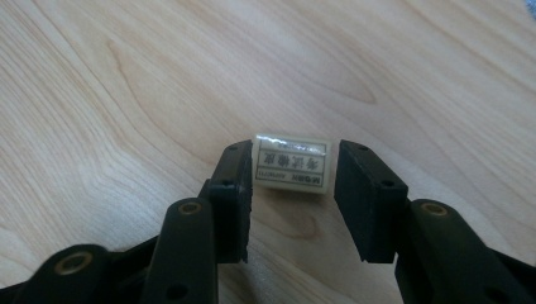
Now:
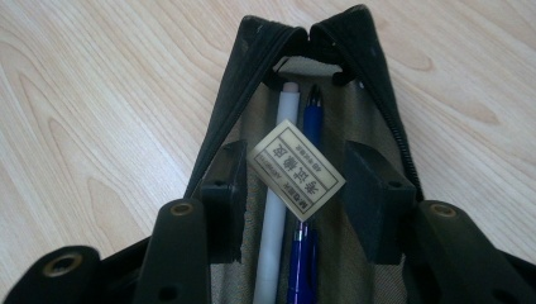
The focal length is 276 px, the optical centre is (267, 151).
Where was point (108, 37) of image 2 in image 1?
out of view
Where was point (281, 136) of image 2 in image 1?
moved
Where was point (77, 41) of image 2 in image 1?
out of view
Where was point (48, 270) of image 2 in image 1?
on the gripper
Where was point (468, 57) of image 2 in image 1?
hidden
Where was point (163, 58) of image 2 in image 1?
out of view
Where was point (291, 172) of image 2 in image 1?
moved
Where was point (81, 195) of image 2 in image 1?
out of view
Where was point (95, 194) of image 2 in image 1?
out of view
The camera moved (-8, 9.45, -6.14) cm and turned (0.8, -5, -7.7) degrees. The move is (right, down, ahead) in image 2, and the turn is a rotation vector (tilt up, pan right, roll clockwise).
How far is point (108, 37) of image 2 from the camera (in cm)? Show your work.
Same point in image 1: out of view, so can't triangulate
Depth by eye ~ 21.3 cm
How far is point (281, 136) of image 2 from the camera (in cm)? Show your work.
Same point in image 1: it moved, so can't triangulate
Depth by eye ~ 10.7 cm
